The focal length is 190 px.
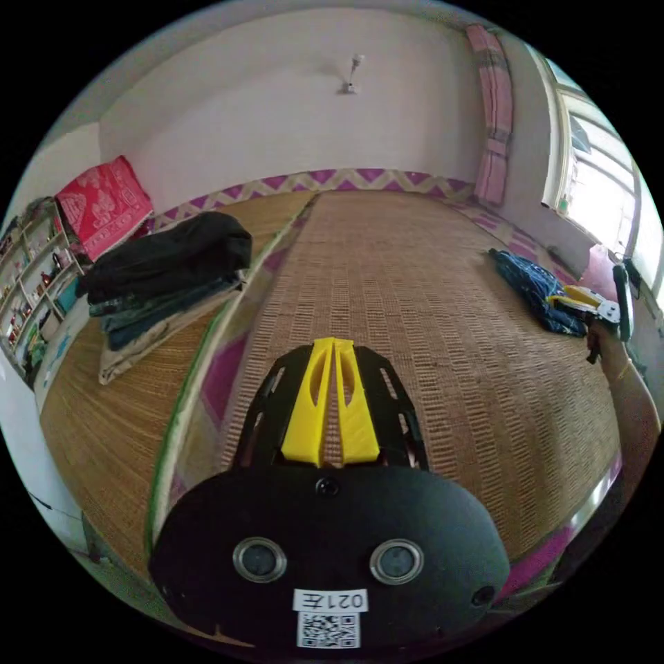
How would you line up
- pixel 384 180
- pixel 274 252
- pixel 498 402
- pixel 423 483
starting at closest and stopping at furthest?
pixel 423 483
pixel 498 402
pixel 274 252
pixel 384 180

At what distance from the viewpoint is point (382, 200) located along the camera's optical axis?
0.94 metres

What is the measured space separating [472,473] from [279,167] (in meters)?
1.84

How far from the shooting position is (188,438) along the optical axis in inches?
8.50

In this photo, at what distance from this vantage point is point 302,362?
0.10 meters

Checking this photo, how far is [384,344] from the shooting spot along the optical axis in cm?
28.9

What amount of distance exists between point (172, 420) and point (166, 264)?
0.26m

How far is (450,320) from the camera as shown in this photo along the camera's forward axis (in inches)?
12.35

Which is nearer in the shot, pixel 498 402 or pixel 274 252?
pixel 498 402

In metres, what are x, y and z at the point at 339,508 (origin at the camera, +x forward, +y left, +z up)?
(0.041, -0.001, -0.046)

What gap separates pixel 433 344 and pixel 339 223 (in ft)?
1.97

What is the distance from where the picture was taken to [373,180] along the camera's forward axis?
1191 millimetres

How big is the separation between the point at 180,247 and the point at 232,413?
29.5 centimetres

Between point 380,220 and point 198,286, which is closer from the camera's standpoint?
point 198,286

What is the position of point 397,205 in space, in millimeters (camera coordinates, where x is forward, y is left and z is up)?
(871, -335, 709)

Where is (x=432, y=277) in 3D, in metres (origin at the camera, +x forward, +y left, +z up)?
(0.406, -0.227, 0.141)

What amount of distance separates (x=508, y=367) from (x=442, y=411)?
14.6 cm

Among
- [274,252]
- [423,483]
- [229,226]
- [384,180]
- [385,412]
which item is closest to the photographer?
[423,483]

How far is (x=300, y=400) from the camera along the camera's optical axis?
0.264 feet

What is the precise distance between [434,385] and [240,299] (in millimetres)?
399

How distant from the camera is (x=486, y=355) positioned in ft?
0.84

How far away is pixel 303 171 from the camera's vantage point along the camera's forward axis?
1149 millimetres

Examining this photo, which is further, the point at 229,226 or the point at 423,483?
the point at 229,226
